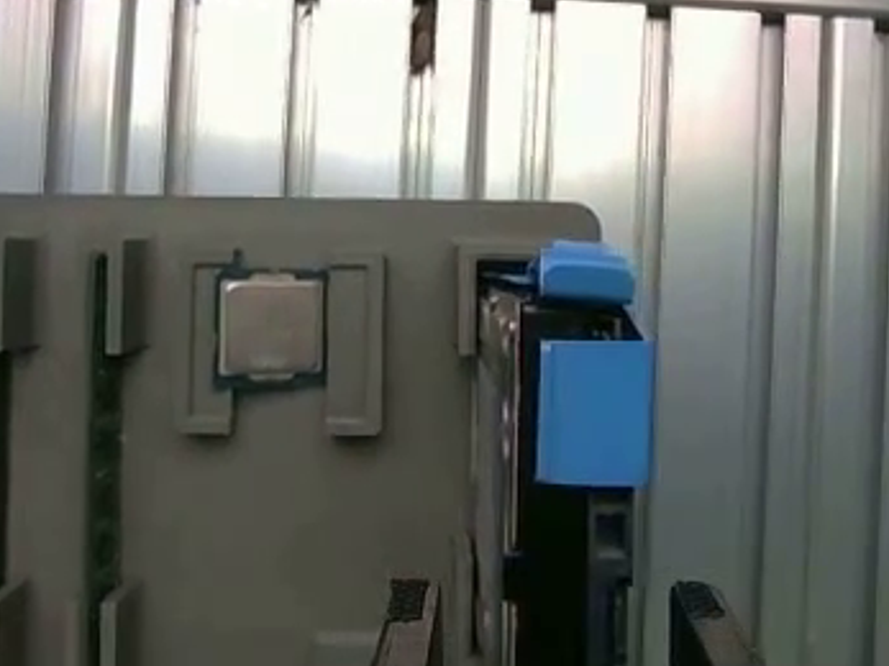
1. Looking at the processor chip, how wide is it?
It's about 1.3 inches across.
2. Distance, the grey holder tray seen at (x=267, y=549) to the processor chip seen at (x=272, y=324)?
That's roughly 2.9 inches.
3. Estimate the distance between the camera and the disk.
Maybe 7.1 inches.
